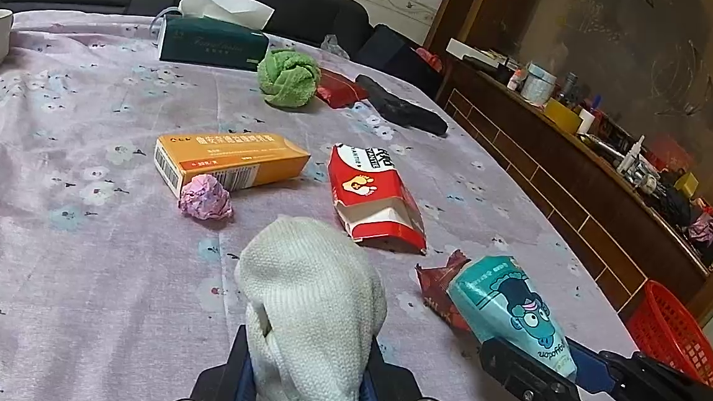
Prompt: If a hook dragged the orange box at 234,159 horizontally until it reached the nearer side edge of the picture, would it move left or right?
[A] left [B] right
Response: A

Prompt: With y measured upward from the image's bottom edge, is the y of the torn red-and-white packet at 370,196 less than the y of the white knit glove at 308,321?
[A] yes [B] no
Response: B

